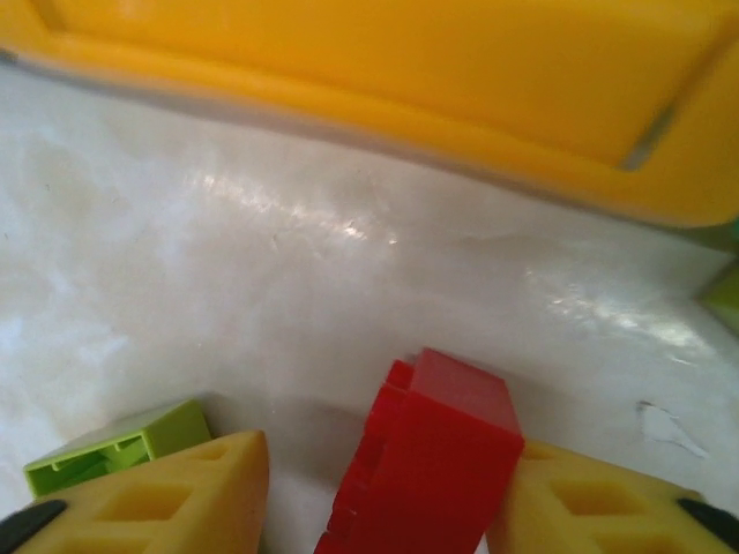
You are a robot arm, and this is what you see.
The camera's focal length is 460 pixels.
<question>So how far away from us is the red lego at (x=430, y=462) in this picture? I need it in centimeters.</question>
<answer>7.1</answer>
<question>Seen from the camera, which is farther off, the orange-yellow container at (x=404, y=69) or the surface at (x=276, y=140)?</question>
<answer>surface at (x=276, y=140)</answer>
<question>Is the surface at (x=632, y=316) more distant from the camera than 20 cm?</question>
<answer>no</answer>
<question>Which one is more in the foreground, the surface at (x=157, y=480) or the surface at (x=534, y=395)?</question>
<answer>surface at (x=157, y=480)</answer>
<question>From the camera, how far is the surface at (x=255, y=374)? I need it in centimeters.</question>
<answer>10.8</answer>
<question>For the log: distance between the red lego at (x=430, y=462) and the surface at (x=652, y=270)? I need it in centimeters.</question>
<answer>6.0</answer>
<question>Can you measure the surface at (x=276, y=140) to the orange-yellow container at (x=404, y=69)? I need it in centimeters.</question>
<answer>5.0</answer>
